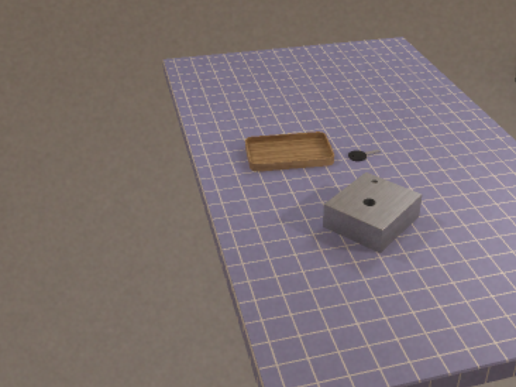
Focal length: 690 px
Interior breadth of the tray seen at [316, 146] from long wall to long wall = 7.8 centimetres
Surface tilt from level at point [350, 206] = 2 degrees
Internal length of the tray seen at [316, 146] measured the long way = 12.4 centimetres
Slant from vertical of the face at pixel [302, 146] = 88 degrees
